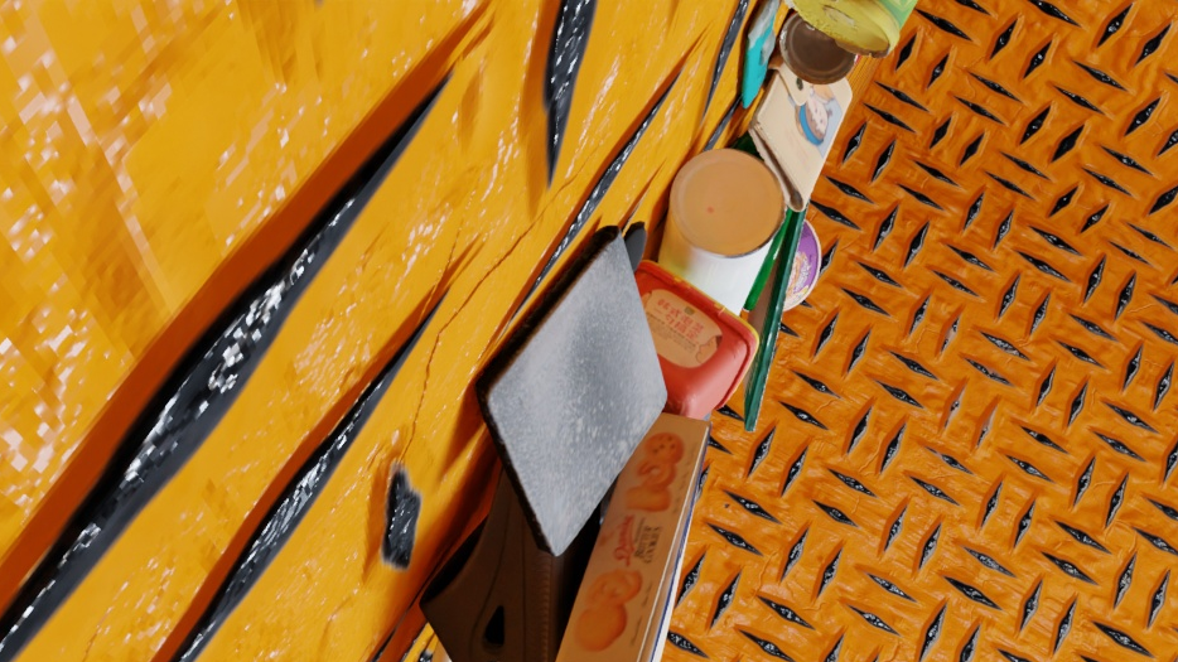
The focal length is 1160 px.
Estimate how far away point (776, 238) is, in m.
0.839
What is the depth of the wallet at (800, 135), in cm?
79.8
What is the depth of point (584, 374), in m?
0.504
